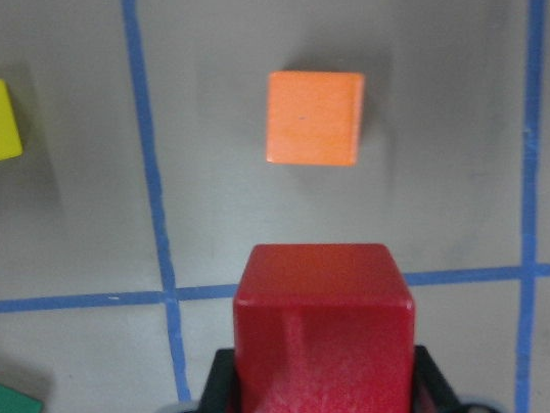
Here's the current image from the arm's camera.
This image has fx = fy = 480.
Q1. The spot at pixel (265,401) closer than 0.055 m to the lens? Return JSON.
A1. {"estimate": false}

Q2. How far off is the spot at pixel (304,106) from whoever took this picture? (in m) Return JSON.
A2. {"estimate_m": 0.276}

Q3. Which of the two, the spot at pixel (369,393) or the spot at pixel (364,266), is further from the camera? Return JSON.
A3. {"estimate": "spot at pixel (364,266)"}

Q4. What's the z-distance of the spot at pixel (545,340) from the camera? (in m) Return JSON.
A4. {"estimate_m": 0.352}

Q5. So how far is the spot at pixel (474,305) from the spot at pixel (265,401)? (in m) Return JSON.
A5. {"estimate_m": 0.262}

